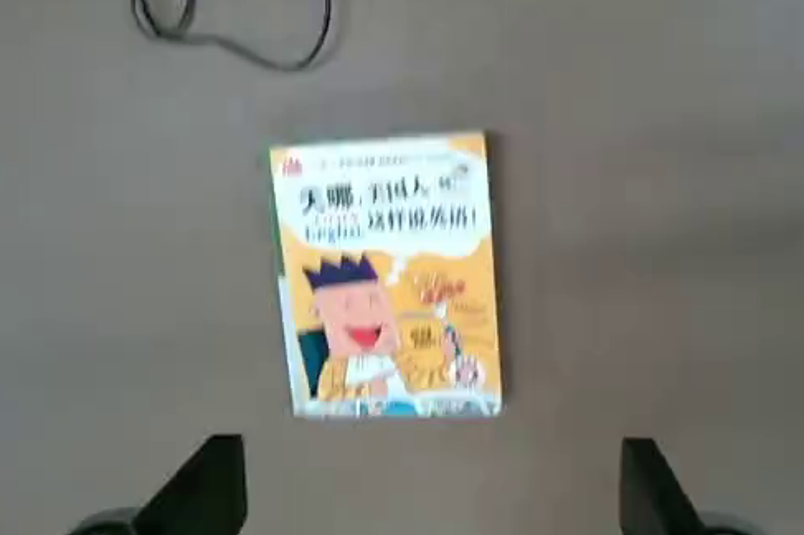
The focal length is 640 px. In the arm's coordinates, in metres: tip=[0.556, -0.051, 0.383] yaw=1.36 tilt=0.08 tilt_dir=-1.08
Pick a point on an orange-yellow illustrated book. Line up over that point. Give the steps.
Orange-yellow illustrated book: at (387, 274)
Spot straight below the gripper: (495, 217)
Offset right in the image: about -0.089 m
Offset up in the image: about -0.045 m
Image right, in the arm's axes = (cos(yaw), sin(yaw)) = (cos(1.36), sin(1.36)) = (0.209, 0.978)
Image up, in the arm's axes = (-sin(yaw), cos(yaw)) = (-0.978, 0.209)
Move = offset right * image right + offset up * image up = -0.089 * (0.209, 0.978) + (-0.045) * (-0.978, 0.209) = (0.025, -0.096) m
Target = tip + move = (0.556, -0.051) + (0.025, -0.096) = (0.581, -0.147) m
Distance to move = sqrt(0.025^2 + (-0.096)^2) = 0.099 m
Already lined up (within 0.02 m)? 0.099 >= 0.02, so no
